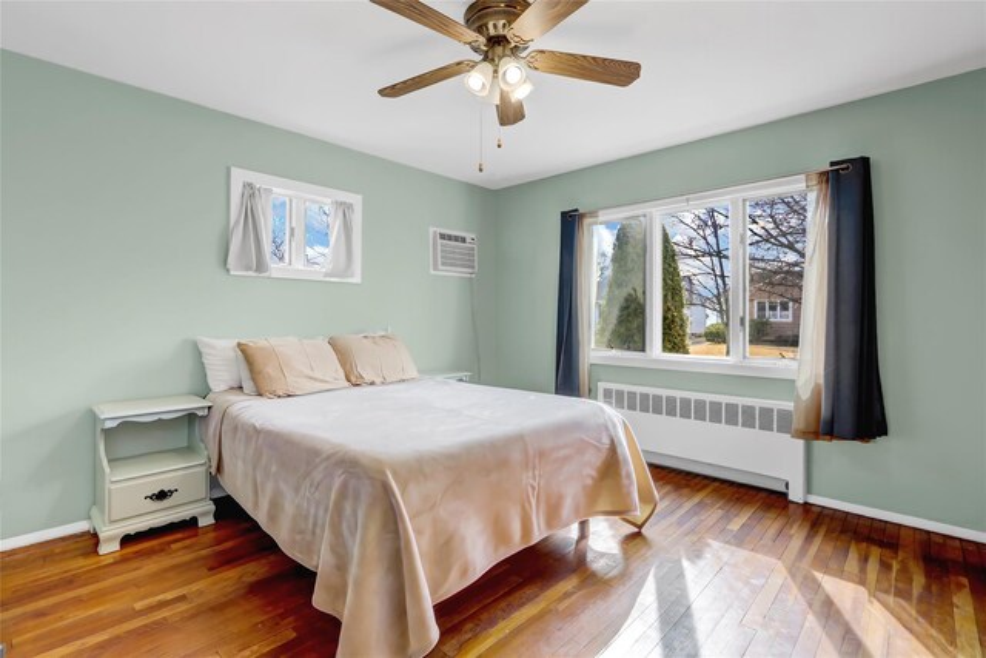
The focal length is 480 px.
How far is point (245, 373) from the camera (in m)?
2.92
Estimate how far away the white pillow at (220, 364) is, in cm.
297.7
